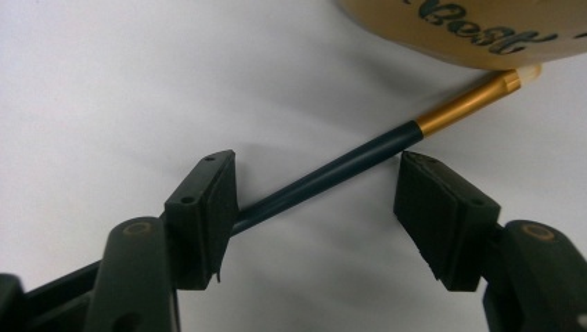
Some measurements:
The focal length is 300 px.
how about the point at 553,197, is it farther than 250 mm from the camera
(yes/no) no
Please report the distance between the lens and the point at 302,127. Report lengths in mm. 105 mm
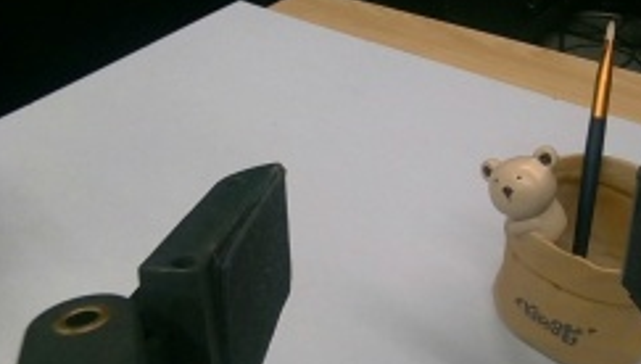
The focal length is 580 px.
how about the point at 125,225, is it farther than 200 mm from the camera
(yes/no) yes
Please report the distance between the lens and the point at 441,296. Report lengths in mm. 306 mm
